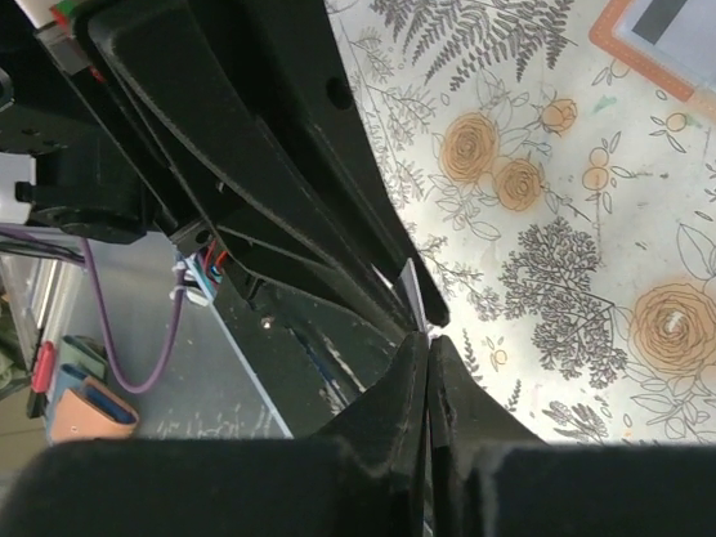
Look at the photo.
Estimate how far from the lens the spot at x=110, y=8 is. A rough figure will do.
approximately 14 cm
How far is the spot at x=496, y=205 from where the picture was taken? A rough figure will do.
approximately 29 cm
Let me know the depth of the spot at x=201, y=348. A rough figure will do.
approximately 52 cm
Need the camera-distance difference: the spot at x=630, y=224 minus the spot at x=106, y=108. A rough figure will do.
approximately 7 cm
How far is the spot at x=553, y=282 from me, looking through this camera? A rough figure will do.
approximately 26 cm
